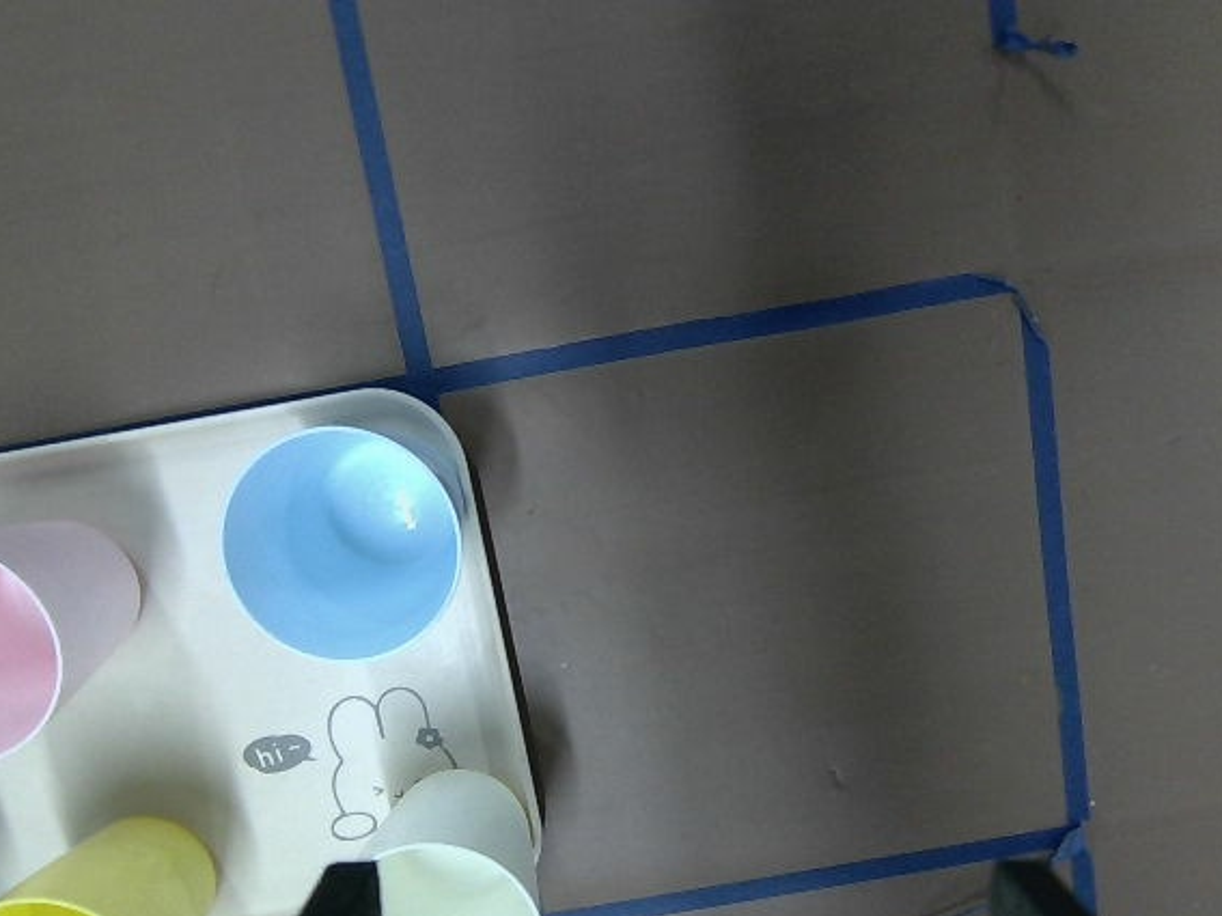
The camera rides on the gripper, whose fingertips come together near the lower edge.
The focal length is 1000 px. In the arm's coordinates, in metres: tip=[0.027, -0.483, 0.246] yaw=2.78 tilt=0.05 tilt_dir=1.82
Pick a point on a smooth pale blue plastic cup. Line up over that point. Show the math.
Smooth pale blue plastic cup: pixel (341, 526)
Where the gripper would land: (634, 570)
Error right in the image ≈ -0.115 m
Error up in the image ≈ 0.023 m
Image right, in the arm's axes = (cos(yaw), sin(yaw)) = (cos(2.78), sin(2.78)) = (-0.935, 0.354)
Image up, in the arm's axes = (-sin(yaw), cos(yaw)) = (-0.354, -0.935)
Move = error right × image right + error up × image up = -0.115 × (-0.935, 0.354) + 0.023 × (-0.354, -0.935) = (0.099, -0.062) m
New position = tip + move = (0.027, -0.483) + (0.099, -0.062) = (0.126, -0.545) m
Distance to move = √(0.099² + (-0.062)²) = 0.117 m
Lined up before the move (within 0.02 m)? 0.117 ≥ 0.02, so no
